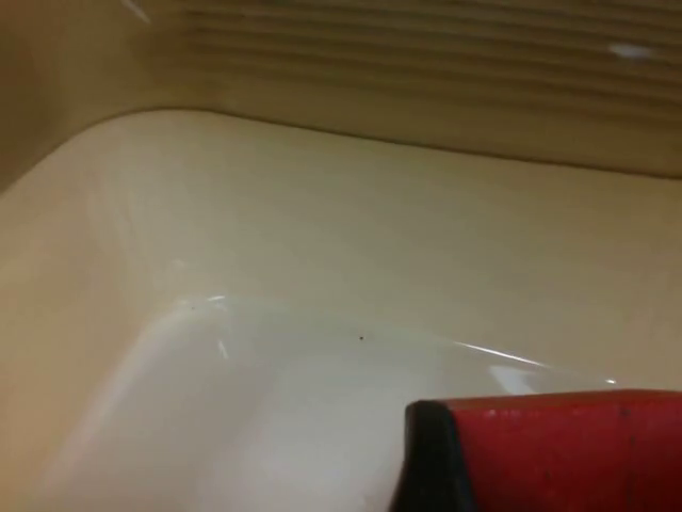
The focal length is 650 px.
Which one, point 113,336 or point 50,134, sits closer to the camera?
point 50,134

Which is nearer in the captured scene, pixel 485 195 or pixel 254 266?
pixel 485 195

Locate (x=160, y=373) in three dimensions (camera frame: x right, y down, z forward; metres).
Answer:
(-0.099, 0.055, 0.360)

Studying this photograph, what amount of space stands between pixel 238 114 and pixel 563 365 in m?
0.22

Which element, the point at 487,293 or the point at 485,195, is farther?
the point at 487,293

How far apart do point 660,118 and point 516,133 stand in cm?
5.5

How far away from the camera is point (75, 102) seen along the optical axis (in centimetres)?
28.6

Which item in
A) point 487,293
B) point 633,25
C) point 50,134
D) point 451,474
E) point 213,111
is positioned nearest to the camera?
point 451,474

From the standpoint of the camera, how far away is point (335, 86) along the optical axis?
0.29 metres

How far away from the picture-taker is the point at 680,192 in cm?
27.7

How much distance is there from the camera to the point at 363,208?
333 millimetres

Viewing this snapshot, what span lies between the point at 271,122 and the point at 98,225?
0.10 meters

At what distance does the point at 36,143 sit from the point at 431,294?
0.681ft

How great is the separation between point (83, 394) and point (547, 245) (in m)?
0.24

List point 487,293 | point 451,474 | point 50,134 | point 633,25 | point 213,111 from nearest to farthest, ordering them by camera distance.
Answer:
point 451,474
point 633,25
point 50,134
point 213,111
point 487,293

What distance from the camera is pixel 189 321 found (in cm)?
38.9

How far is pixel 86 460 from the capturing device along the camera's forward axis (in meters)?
0.32

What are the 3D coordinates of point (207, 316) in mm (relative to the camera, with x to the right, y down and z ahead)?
(-80, 25, 392)

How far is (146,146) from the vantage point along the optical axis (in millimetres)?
320

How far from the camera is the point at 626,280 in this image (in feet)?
1.04

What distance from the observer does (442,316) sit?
0.37 meters

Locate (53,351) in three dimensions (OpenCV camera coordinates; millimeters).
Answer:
(-134, 36, 307)

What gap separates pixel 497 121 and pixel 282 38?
98 mm
